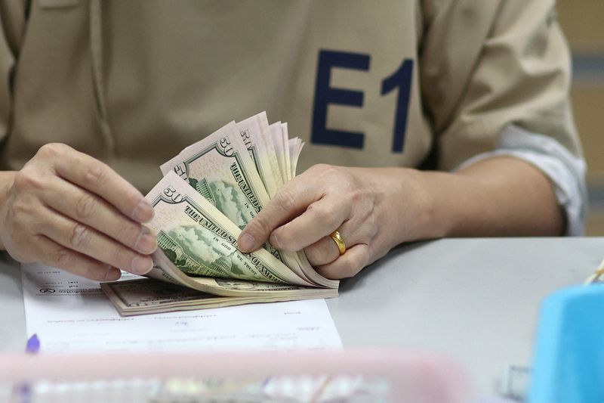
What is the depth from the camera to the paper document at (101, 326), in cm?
131.7
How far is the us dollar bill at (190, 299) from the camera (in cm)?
136.6
